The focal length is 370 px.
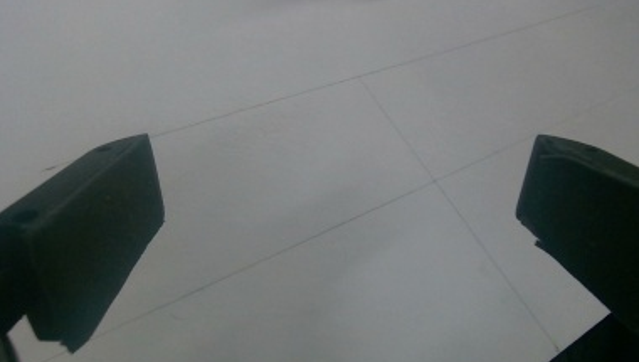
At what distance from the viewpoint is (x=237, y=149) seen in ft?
0.702

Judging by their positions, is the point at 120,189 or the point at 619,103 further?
the point at 619,103

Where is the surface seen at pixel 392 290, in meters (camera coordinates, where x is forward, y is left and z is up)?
(0.187, -0.037, -0.056)

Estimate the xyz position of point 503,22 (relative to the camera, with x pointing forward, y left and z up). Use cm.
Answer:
(32.1, -16.2, 13.9)

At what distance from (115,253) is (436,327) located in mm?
159

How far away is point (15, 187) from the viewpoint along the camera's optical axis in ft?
0.592

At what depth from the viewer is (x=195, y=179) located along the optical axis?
0.200m

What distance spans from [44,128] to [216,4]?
0.488 feet

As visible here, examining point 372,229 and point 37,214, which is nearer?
point 37,214

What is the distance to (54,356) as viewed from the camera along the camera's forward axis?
0.149 metres

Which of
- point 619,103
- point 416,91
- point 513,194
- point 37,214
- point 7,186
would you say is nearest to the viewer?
point 37,214

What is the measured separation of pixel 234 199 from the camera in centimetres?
19.8

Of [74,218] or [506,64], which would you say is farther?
[506,64]

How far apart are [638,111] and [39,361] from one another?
0.415 metres

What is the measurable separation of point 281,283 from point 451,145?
0.470 ft

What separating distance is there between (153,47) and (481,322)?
0.259 meters

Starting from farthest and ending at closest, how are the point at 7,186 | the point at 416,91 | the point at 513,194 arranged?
the point at 416,91
the point at 513,194
the point at 7,186

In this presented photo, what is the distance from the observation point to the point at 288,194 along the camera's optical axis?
205mm

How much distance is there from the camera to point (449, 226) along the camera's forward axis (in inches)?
8.32

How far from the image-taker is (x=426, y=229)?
20.8 centimetres

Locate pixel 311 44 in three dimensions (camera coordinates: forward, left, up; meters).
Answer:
(0.269, 0.006, 0.100)

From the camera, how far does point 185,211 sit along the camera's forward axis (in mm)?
190

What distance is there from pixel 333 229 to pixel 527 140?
15.8cm
